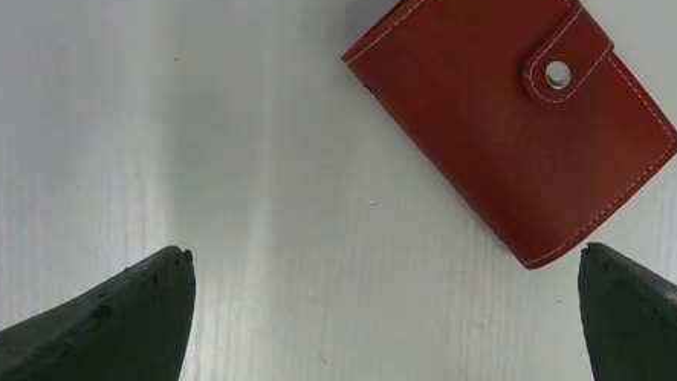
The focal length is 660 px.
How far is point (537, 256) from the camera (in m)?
0.239
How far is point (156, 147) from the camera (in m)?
0.232
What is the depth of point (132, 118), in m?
0.230
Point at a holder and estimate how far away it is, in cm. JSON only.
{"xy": [514, 95], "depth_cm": 22.4}
